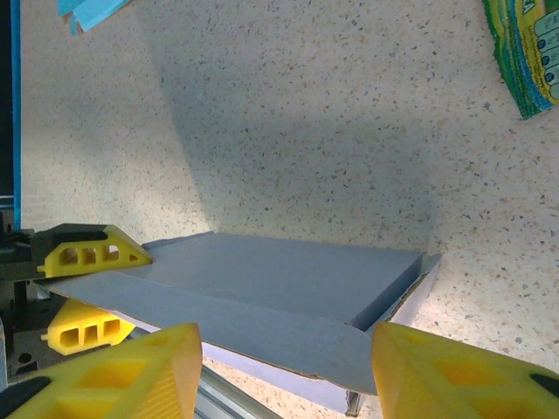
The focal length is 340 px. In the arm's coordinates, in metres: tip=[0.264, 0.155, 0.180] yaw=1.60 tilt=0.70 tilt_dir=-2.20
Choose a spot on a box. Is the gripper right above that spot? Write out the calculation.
Box: pixel (286, 312)
Going straight down, the gripper lands at: (420, 253)
Gap right in the picture ≈ -0.031 m
Gap up in the picture ≈ -0.013 m
Picture right, in the arm's axes = (cos(yaw), sin(yaw)) = (cos(1.60), sin(1.60)) = (-0.029, 1.000)
Picture up, in the arm's axes = (-sin(yaw), cos(yaw)) = (-1.000, -0.029)
Move = gap right · picture right + gap up · picture up = -0.031 · (-0.029, 1.000) + (-0.013) · (-1.000, -0.029) = (0.014, -0.031) m
Goal = tip + move = (0.264, 0.155) + (0.014, -0.031) = (0.278, 0.124) m
Length of the move = √(0.014² + (-0.031)²) = 0.034 m
Lined up (within 0.02 m)? 0.034 ≥ 0.02, so no
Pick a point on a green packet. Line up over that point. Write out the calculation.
Green packet: pixel (522, 25)
Going straight down, the gripper lands at: (420, 253)
Gap right in the picture ≈ 0.054 m
Gap up in the picture ≈ 0.125 m
Picture right, in the arm's axes = (cos(yaw), sin(yaw)) = (cos(1.60), sin(1.60)) = (-0.029, 1.000)
Picture up, in the arm's axes = (-sin(yaw), cos(yaw)) = (-1.000, -0.029)
Move = gap right · picture right + gap up · picture up = 0.054 · (-0.029, 1.000) + 0.125 · (-1.000, -0.029) = (-0.127, 0.050) m
Goal = tip + move = (0.264, 0.155) + (-0.127, 0.050) = (0.137, 0.205) m
Length of the move = √((-0.127)² + 0.050²) = 0.136 m
Lined up already (within 0.02 m)? 0.136 ≥ 0.02, so no
